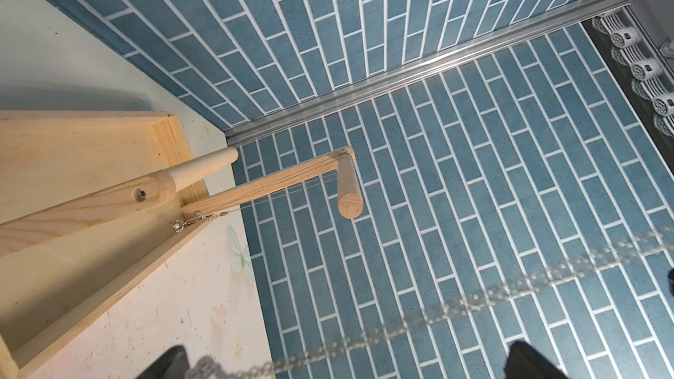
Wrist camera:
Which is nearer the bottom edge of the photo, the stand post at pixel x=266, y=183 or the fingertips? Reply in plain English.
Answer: The fingertips are closer to the bottom edge than the stand post at pixel x=266, y=183.
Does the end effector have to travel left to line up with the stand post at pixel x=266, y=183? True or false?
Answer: True
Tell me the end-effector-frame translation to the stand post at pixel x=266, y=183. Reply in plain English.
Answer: Measured from the fingertips in gripper coordinates, the stand post at pixel x=266, y=183 lies 10.2 cm left, 11.4 cm down and 28.8 cm forward.
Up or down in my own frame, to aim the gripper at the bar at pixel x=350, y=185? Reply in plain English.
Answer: In the gripper's frame, the vertical direction toward the bar at pixel x=350, y=185 is down.
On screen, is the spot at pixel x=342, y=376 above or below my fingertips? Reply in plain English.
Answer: The spot at pixel x=342, y=376 appears below the fingertips in the image.
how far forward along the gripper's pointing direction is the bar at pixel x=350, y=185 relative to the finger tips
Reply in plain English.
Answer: In the gripper's forward direction, the gap from the tips to the bar at pixel x=350, y=185 measures 15.2 cm.
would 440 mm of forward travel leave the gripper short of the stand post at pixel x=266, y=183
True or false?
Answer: False
